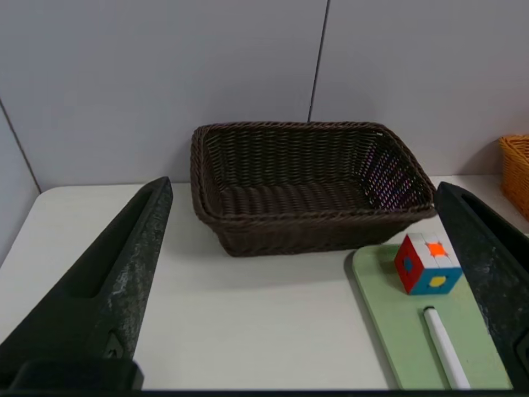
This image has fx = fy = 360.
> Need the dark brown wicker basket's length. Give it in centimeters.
Estimated 29.5 cm.
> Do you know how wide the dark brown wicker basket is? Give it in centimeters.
Around 18.7 cm, I'd say.
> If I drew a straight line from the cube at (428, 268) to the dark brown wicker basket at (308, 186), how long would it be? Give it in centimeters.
Close to 22.6 cm.
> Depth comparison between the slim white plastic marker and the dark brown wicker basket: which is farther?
My answer is the dark brown wicker basket.
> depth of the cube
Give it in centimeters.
40.2 cm.
